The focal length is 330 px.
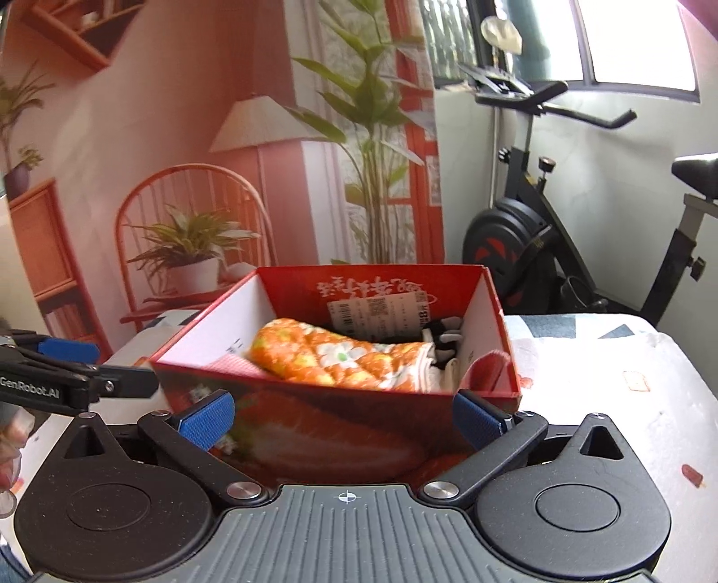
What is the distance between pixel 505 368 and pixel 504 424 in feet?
0.485

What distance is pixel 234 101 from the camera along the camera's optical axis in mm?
651

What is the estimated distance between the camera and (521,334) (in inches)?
17.93

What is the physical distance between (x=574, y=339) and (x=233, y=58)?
0.911m

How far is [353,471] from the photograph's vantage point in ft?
0.838

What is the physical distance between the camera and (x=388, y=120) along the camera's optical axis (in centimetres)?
77.4

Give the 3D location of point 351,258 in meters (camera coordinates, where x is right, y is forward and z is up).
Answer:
(0.024, 0.913, 0.152)

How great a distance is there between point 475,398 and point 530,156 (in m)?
1.116

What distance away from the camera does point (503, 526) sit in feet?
0.143

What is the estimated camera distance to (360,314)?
0.439 meters

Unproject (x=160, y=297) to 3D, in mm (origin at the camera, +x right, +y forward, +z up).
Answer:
(-486, 806, 44)

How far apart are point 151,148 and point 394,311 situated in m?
0.690

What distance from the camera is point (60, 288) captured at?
68.1 centimetres

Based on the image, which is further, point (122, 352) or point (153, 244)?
point (153, 244)

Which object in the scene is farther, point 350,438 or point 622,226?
point 622,226

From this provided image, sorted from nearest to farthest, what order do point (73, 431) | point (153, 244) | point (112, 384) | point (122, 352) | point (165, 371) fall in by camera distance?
point (73, 431) → point (112, 384) → point (165, 371) → point (122, 352) → point (153, 244)

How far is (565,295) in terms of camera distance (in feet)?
2.067

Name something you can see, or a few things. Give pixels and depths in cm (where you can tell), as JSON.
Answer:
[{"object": "light patterned cloth", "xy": [628, 381]}, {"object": "pink striped cloth", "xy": [234, 366]}, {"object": "orange flowered cloth", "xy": [341, 359]}, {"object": "exercise bike", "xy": [561, 251], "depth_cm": 80.5}]
